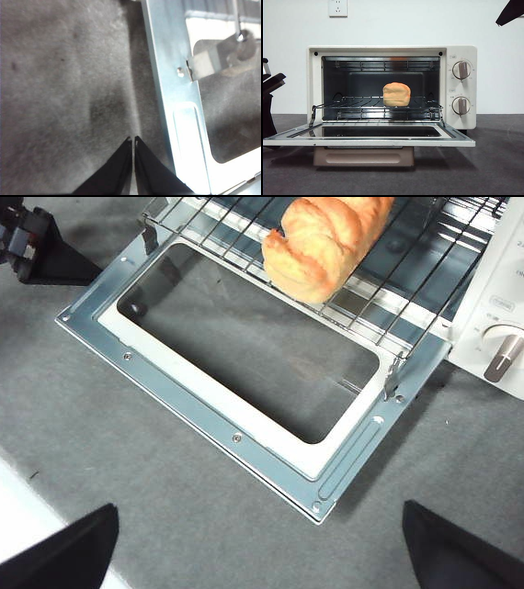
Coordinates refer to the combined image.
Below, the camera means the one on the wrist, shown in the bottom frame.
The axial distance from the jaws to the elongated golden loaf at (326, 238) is 17.3 cm.
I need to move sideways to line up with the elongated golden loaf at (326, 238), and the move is 4.0 cm right.
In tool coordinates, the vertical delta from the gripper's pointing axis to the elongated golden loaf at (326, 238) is 8.1 cm up.
